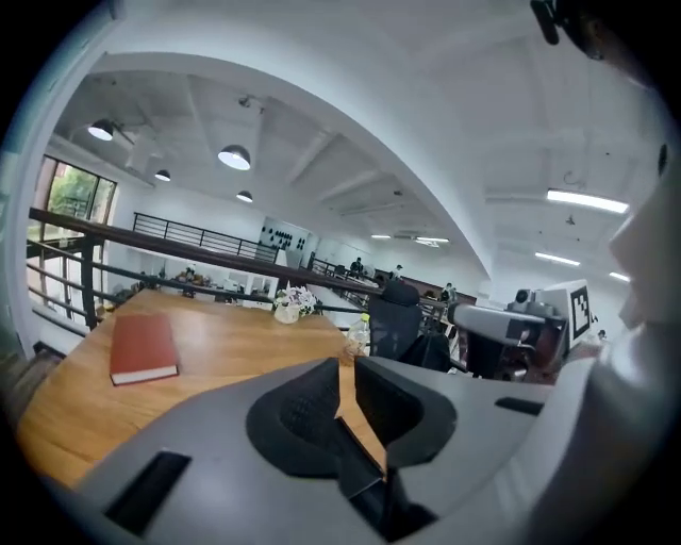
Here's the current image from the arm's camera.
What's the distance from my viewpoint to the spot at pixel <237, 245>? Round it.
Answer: Along the camera's viewing axis, the spot at pixel <237, 245> is 530 cm out.
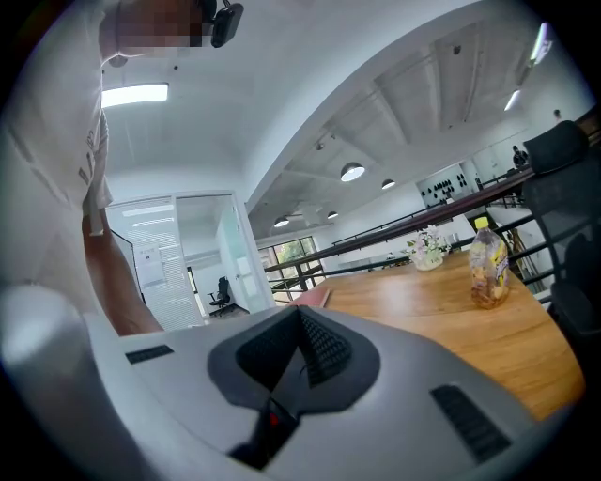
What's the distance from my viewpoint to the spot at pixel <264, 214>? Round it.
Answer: Along the camera's viewing axis, the spot at pixel <264, 214> is 537 cm out.
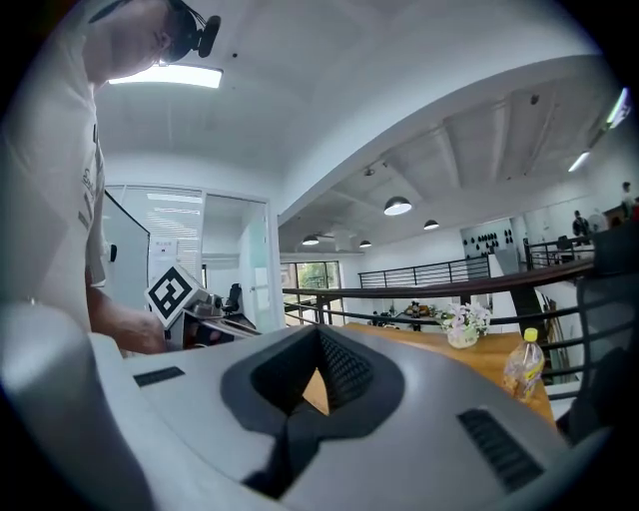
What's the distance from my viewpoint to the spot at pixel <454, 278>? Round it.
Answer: Along the camera's viewing axis, the spot at pixel <454, 278> is 445 cm out.
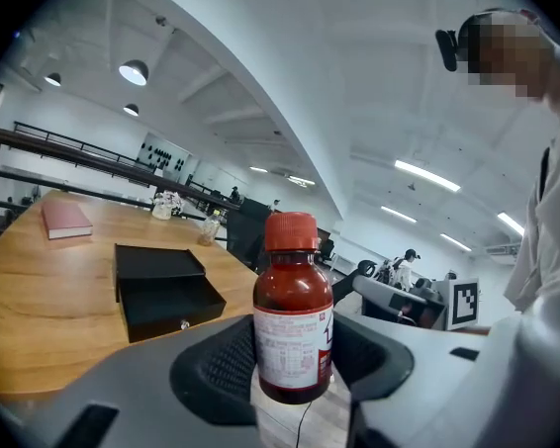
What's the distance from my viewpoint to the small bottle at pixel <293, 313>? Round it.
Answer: Along the camera's viewing axis, the small bottle at pixel <293, 313> is 6 cm out.
